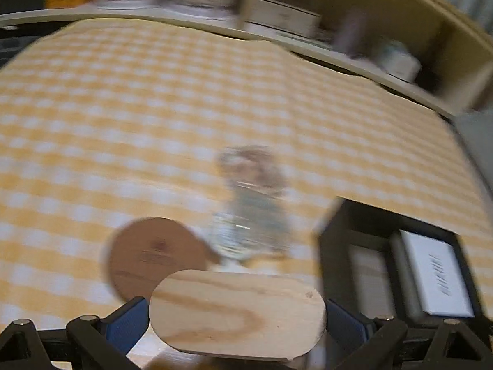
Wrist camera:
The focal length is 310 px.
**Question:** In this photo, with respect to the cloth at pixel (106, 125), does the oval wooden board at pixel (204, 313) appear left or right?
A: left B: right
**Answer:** B

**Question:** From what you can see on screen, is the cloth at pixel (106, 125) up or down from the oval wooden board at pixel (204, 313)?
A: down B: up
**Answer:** B

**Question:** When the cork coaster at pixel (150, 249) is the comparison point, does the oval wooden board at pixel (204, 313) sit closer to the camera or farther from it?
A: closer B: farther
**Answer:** A

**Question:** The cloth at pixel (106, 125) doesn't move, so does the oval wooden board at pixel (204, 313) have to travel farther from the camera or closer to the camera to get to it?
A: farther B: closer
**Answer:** A

